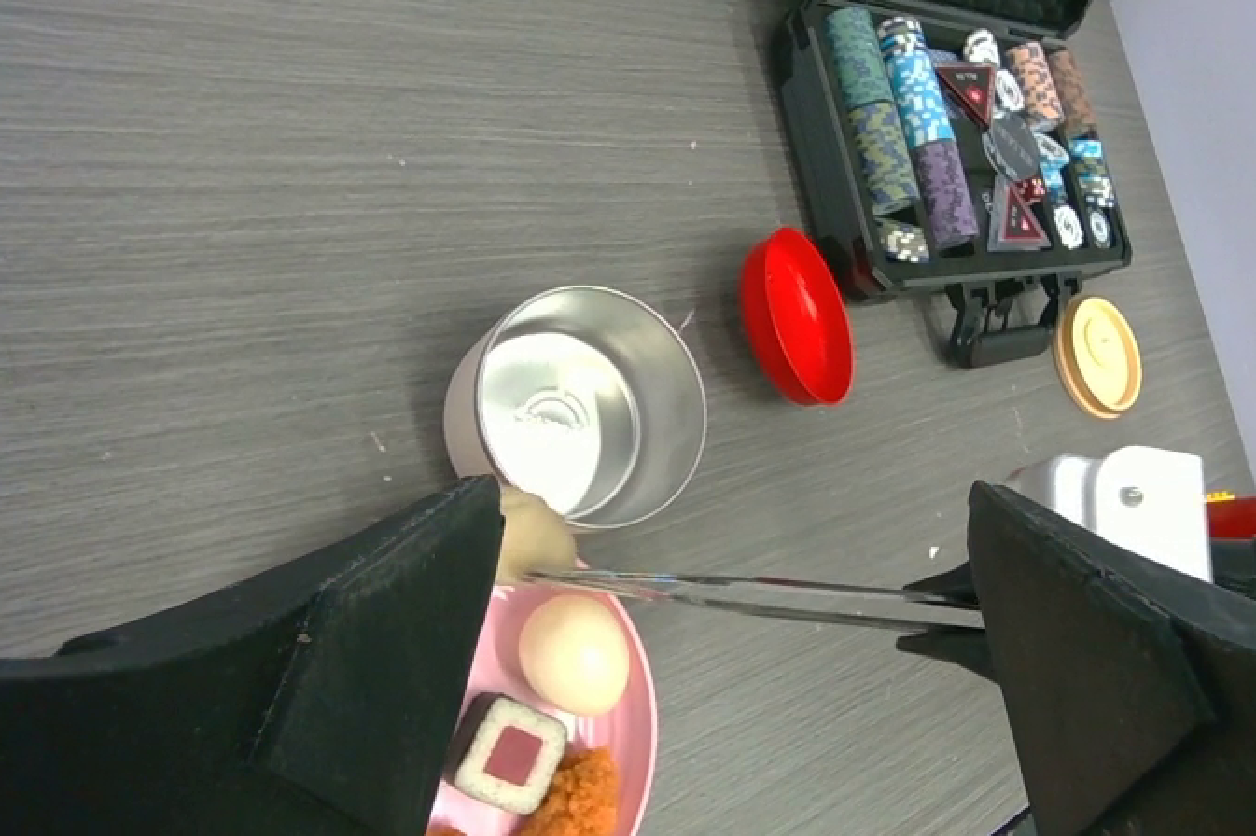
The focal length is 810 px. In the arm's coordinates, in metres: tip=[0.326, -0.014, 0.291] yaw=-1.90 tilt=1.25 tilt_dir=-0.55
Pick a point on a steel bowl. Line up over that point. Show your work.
Steel bowl: pixel (463, 422)
Spot straight below the gripper: (406, 583)
Error right in the image ≈ 0.008 m
Error up in the image ≈ 0.067 m
Image right, in the arm's axes = (cos(yaw), sin(yaw)) = (cos(-1.90), sin(-1.90)) = (-0.323, -0.946)
Image up, in the arm's axes = (-sin(yaw), cos(yaw)) = (0.946, -0.323)
Move = error right × image right + error up × image up = 0.008 × (-0.323, -0.946) + 0.067 × (0.946, -0.323) = (0.061, -0.029) m
Goal = tip + move = (0.326, -0.014) + (0.061, -0.029) = (0.387, -0.043) m
Length of the move = √(0.061² + (-0.029)²) = 0.068 m
Already lined up (within 0.02 m)? 0.068 ≥ 0.02, so no
